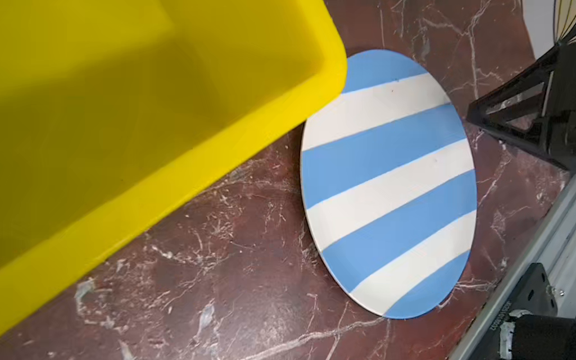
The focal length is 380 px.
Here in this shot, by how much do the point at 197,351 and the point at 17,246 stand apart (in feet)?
0.327

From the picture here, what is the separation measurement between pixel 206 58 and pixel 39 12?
0.076 meters

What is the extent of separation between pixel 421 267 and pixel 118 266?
232 millimetres

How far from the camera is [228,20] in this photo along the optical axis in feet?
0.644

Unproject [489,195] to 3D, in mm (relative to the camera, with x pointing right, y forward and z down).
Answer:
(215, 388, 16)

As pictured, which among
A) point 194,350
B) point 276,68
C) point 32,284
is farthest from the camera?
point 194,350

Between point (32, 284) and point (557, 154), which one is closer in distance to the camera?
point (32, 284)

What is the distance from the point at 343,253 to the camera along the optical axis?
0.271 meters

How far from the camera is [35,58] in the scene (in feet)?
0.638

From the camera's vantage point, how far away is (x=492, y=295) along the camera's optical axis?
37.2 centimetres

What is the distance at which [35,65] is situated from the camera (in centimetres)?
19.4

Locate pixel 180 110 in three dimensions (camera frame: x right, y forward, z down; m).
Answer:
(-0.059, 0.225, -0.034)

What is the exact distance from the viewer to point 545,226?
0.443m

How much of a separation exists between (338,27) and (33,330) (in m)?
0.269

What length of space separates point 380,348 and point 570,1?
1.577 feet

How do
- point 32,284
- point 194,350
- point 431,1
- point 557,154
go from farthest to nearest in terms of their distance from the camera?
point 431,1 > point 557,154 > point 194,350 > point 32,284

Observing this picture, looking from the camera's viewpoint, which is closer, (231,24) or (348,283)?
(231,24)

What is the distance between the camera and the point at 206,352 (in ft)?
0.702

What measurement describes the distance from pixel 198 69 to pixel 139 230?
137mm

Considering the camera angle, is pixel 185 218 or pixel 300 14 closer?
pixel 300 14

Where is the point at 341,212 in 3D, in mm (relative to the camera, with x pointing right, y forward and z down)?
(41, 276, 24)

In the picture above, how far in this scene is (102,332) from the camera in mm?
191

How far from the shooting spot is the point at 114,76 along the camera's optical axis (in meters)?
0.211
